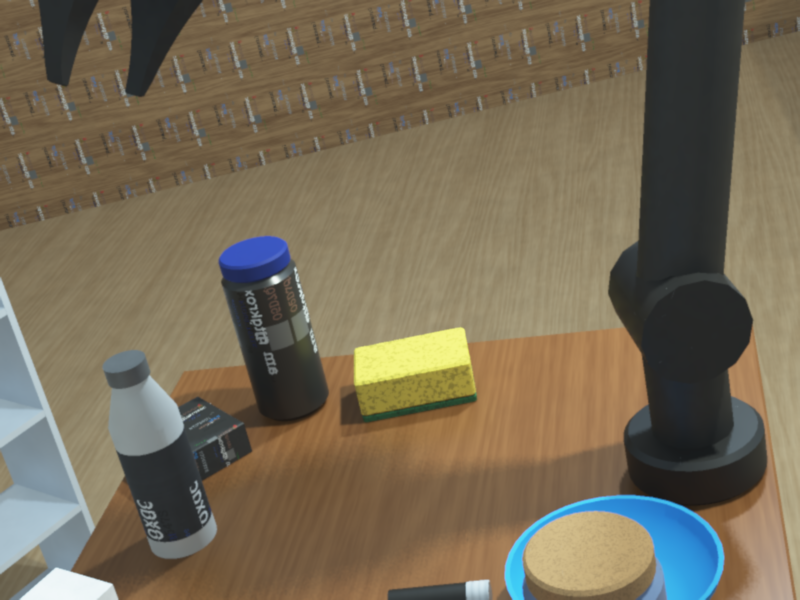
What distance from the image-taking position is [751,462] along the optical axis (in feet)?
2.879

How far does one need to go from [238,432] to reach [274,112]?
9.370ft

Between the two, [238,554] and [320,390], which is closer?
[238,554]

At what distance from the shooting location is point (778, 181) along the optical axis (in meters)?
3.060

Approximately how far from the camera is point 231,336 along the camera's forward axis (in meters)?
2.921

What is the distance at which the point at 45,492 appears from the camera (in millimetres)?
2126

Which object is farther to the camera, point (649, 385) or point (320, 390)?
point (320, 390)

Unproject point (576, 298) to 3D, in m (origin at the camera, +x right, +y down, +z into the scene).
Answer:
(0.368, -0.003, 2.753)

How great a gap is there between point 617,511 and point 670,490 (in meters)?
0.052

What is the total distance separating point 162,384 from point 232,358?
0.157 m

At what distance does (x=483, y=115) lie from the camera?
3873mm

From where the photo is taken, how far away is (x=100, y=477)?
2.503 metres

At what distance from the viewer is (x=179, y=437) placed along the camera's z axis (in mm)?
924

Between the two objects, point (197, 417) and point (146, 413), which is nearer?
point (146, 413)

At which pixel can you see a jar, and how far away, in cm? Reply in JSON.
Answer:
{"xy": [273, 328], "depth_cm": 104.5}

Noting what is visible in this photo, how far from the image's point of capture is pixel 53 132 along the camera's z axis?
3.739m

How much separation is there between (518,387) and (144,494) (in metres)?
0.314

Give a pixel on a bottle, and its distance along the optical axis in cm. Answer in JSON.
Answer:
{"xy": [157, 459], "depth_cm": 91.5}

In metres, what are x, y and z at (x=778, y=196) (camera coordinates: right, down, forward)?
(0.857, -0.234, 2.990)
